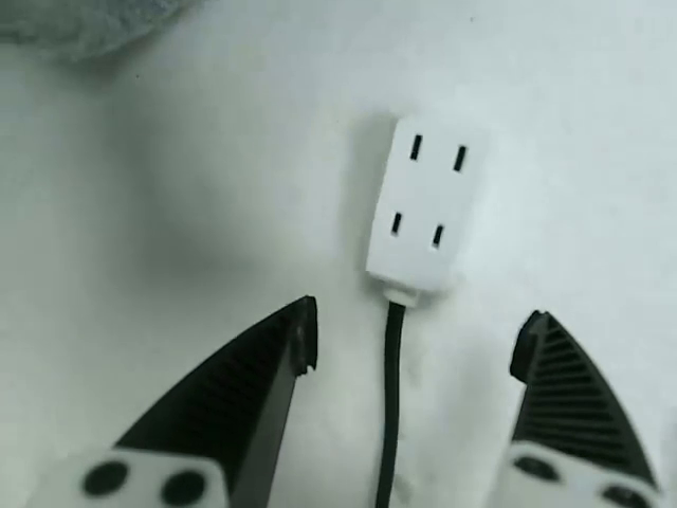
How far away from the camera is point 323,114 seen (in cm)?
15.7

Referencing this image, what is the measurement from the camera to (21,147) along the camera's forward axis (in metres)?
0.20

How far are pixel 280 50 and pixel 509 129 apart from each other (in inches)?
2.98

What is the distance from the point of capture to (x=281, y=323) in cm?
12.0

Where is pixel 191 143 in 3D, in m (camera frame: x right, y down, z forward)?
(-0.051, -0.037, 0.173)

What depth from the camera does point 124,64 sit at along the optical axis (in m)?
0.17

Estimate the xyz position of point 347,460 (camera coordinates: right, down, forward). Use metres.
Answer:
(0.005, 0.080, 0.181)

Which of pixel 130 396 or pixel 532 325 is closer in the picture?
pixel 532 325

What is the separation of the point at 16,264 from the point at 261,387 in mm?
165

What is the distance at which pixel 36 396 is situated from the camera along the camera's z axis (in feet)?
0.72

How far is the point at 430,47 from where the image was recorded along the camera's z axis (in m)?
0.14

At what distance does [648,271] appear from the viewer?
0.14 meters

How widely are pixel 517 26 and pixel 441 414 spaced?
0.12 meters

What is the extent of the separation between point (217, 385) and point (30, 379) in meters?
0.17

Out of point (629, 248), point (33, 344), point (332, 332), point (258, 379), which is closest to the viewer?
point (258, 379)

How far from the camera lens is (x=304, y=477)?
0.19 meters

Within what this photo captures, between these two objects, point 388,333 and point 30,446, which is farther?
point 30,446

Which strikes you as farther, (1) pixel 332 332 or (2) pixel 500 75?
(1) pixel 332 332

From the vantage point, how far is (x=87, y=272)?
198 millimetres

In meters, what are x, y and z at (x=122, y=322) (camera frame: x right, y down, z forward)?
(-0.086, 0.031, 0.198)

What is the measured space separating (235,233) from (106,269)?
6.0 cm

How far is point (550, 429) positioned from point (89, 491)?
0.07 meters

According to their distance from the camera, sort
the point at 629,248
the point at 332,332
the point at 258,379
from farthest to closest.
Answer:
the point at 332,332 > the point at 629,248 > the point at 258,379
